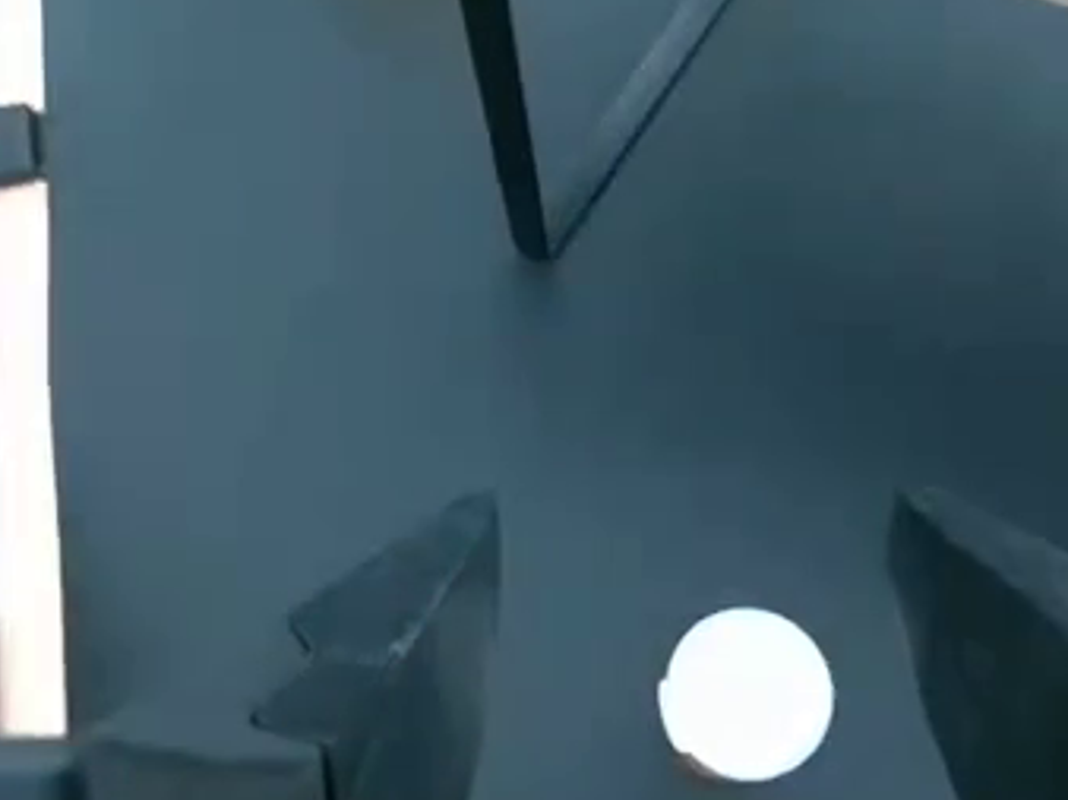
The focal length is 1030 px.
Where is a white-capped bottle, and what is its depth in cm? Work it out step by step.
Position in the image: (747, 697)
Edges: (658, 695), (832, 695)
Apparent size = 832 - 658 = 174 px
Actual size ≈ 2.8 cm
Distance = focal length × actual size / apparent size = 1030 × 2.8 / 174 = 16.6 cm
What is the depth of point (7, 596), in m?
0.241
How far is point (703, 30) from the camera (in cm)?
30.1
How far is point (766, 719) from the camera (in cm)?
16.2
